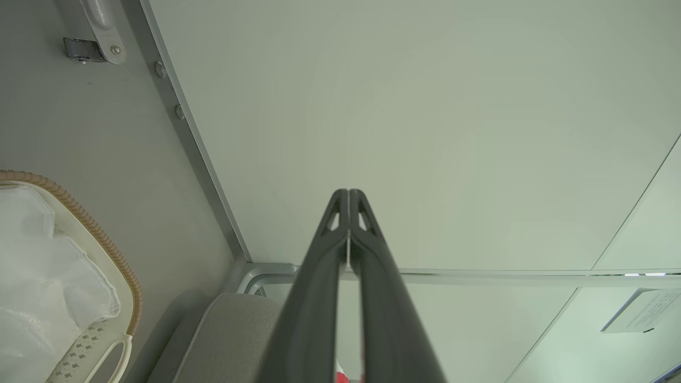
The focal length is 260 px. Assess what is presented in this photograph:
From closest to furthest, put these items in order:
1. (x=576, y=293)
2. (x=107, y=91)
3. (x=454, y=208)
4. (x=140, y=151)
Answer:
(x=107, y=91) → (x=140, y=151) → (x=454, y=208) → (x=576, y=293)

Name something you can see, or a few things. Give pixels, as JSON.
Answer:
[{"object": "paper notice", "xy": [638, 314]}]

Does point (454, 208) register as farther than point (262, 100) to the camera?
Yes

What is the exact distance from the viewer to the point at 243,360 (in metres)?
0.538

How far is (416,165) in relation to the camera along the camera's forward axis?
2.036ft

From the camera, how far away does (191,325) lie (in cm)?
64.7

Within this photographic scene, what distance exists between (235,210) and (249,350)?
0.375 meters

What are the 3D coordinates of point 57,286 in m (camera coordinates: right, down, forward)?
(-0.407, 0.150, 0.343)

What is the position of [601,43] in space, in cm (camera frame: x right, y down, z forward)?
(46.0, -24.5, 42.8)

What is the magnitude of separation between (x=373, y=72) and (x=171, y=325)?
765mm

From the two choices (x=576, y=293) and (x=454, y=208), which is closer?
(x=454, y=208)

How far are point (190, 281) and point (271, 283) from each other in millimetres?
288

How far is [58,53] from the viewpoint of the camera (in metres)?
0.394

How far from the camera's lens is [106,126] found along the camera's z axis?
1.569 feet

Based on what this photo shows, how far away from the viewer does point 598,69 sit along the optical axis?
0.450m

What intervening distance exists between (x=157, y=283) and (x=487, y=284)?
0.918 metres

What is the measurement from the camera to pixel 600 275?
0.721 meters

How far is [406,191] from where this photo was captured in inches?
26.21
